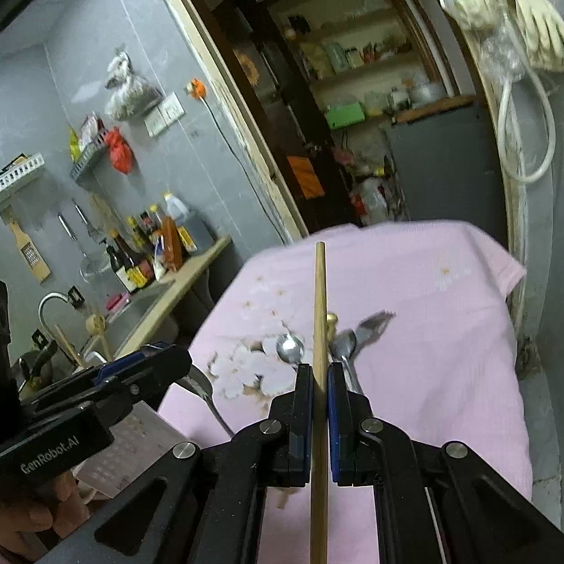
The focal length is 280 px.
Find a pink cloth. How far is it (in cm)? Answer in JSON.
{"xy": [438, 374], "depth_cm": 24.8}
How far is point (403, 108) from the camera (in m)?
1.05
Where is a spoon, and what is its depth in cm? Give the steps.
Pixel: (288, 346)
Edge pixels: (283, 361), (296, 337)
Size in the image = √((296 − 283)² + (361 − 337)²) = 27 px
Physical size ≈ 3.8 cm
Distance = focal length × physical size ÷ size in the image = 280 × 3.8 ÷ 27 = 39.4 cm
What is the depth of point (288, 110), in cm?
126.1
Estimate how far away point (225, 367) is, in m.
0.39
